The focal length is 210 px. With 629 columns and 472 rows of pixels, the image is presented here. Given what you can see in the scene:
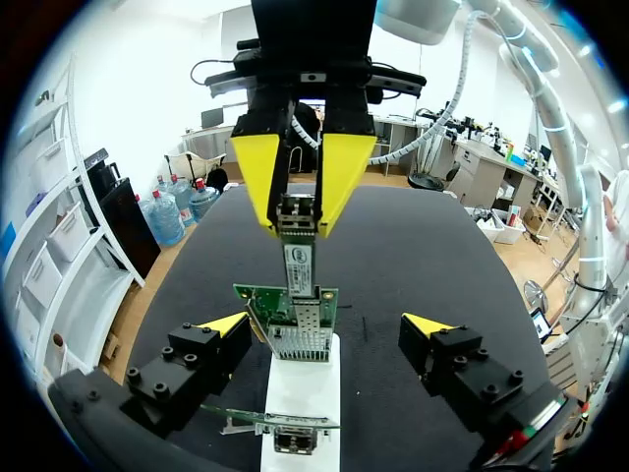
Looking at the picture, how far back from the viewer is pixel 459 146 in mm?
1471

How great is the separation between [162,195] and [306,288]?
1.81 metres

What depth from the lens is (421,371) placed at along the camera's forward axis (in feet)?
0.24

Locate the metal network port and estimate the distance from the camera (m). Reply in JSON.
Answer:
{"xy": [308, 315], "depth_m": 0.136}

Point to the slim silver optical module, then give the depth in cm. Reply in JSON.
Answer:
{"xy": [300, 265], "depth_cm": 10.9}

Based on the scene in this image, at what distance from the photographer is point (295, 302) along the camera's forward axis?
127mm

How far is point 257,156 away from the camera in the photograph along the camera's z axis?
0.325 feet

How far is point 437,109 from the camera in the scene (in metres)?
2.06

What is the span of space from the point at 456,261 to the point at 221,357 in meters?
0.40

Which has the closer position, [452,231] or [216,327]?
[216,327]

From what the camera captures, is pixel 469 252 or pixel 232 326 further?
pixel 469 252

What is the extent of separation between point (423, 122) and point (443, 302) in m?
2.46

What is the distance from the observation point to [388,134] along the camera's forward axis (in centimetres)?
222.7

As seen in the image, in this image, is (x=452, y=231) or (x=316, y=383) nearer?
(x=316, y=383)

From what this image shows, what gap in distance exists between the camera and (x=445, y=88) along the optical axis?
1.84 metres

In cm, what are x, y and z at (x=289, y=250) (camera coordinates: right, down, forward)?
(-1.8, 0.5, 10.3)

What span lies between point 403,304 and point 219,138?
3307 millimetres

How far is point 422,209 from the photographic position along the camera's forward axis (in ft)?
1.54

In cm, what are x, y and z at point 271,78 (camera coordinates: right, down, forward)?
(-3.5, -10.7, 10.2)
